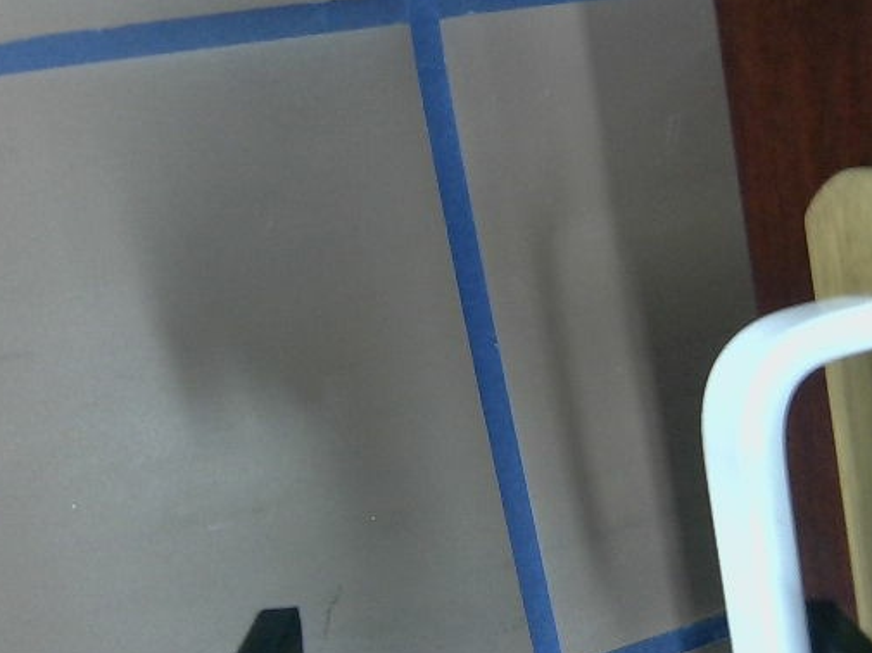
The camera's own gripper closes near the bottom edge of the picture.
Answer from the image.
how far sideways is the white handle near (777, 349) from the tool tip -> right 3.7 cm
